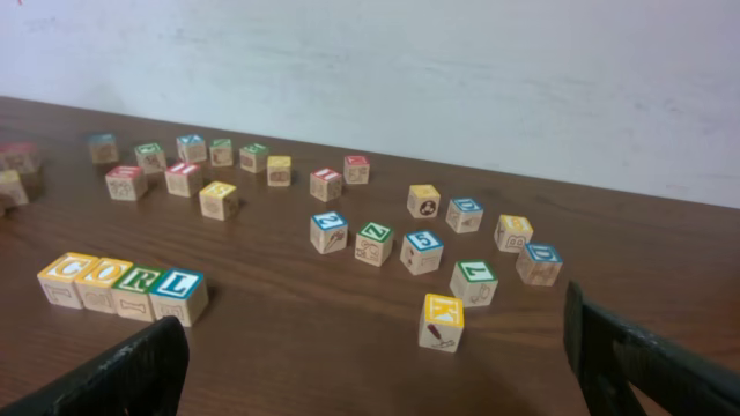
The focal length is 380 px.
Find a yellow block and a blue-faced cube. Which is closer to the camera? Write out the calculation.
Yellow block: at (443, 306), depth ≈ 30.0 cm
Blue-faced cube: at (540, 260), depth ≈ 36.4 cm
Depths: 30.0 < 36.4
Closer: yellow block
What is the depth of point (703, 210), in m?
0.560
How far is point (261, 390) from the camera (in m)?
0.257
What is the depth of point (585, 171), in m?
0.587
